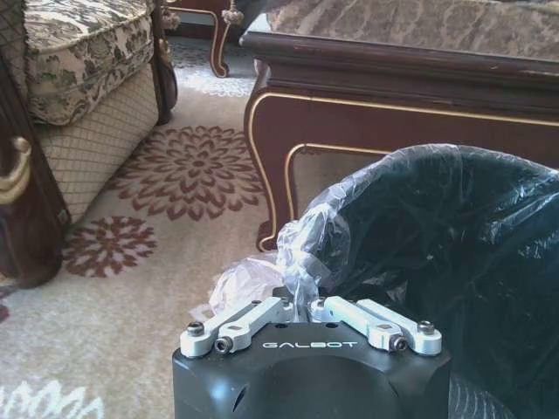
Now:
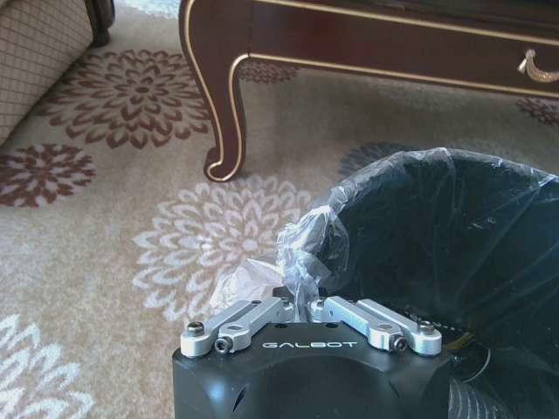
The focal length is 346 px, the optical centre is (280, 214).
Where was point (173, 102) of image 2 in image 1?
[226, 175]
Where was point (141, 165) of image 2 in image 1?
[197, 237]
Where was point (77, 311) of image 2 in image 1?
[138, 386]
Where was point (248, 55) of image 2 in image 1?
[304, 144]
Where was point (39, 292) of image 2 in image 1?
[104, 364]
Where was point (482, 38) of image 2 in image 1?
[531, 127]
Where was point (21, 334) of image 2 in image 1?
[87, 408]
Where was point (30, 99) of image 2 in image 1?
[105, 176]
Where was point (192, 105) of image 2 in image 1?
[243, 177]
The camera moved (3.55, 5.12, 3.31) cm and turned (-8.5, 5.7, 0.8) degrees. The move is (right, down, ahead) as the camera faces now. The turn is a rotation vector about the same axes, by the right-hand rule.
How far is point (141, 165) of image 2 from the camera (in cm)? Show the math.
Match in image 1: (197, 237)
Lens distortion: small
Corrected for the turn = (197, 237) rotated by (8.5, -5.7, -0.8) degrees = (159, 187)
Disparity in y = 187 - 165 = 22 px
Pixels from centre = 187 - 214 = -27 px
Depth = (focal length * move down - pixels from centre * move ahead) / disparity = (346 * 5.12 - (-27) * 3.31) / 22 = (1771.52 - (-89.37)) / 22 = 1860.89 / 22 = 84.6 cm
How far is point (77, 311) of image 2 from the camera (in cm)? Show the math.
Match in image 1: (138, 386)
Lens distortion: small
Corrected for the turn = (138, 386) rotated by (8.5, -5.7, -0.8) degrees = (108, 334)
Disparity in x = 108 - 77 = 31 px
Pixels from centre = 108 - 280 = -172 px
Depth = (focal length * move right - pixels from centre * move ahead) / disparity = (346 * 3.55 - (-172) * 3.31) / 31 = (1228.3 - (-569.32)) / 31 = 1797.62 / 31 = 58.0 cm
